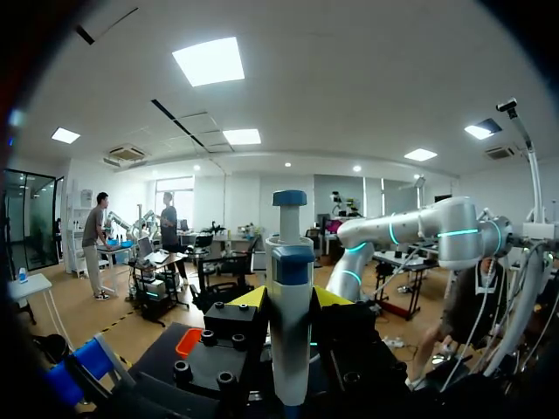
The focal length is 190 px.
Q1. Say the depth of the point at (315,118). (in cm) Digits only.
A1. 237

Q2. Compute the norm of the vector from the point at (445,238) to the point at (367,120). (in cm) Digits only.
A2. 256

Q3. what depth is the point at (141,185) at
(in cm) Digits only.
A3. 445

